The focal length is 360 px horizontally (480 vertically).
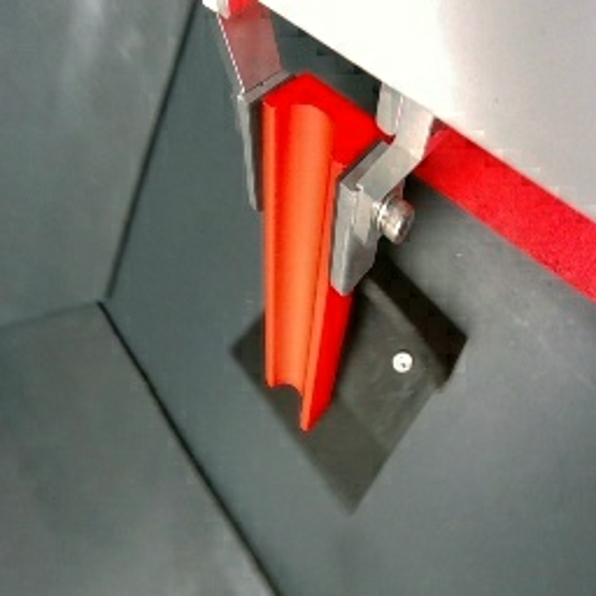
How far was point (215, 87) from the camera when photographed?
0.985ft

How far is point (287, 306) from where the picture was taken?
21.1cm

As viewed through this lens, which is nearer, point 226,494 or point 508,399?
point 508,399

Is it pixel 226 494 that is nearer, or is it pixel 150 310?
pixel 226 494

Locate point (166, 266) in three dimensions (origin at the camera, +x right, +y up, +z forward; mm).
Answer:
(-121, 23, 351)

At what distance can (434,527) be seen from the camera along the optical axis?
0.238m

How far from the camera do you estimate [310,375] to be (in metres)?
0.214

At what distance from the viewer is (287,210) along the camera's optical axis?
170 millimetres

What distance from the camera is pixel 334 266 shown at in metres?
0.139

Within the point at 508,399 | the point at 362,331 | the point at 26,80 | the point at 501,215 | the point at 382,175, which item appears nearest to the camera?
the point at 382,175

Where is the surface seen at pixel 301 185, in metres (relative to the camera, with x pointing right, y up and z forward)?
(0.004, 0.037, 0.158)

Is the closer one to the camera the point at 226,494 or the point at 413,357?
the point at 413,357

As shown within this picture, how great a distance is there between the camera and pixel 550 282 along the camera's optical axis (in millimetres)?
194

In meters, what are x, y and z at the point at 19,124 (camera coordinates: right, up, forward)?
(-0.242, 0.116, 0.320)

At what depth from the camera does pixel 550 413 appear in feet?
0.652

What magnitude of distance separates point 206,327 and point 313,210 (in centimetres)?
19.4

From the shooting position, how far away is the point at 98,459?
34.6 centimetres

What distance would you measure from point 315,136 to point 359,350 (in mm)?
134

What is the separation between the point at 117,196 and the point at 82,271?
3.07 inches

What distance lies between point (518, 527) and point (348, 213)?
192mm

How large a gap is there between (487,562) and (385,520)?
6.4 cm

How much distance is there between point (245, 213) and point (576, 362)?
0.229 m

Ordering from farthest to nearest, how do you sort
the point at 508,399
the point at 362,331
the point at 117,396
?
the point at 117,396 > the point at 362,331 > the point at 508,399
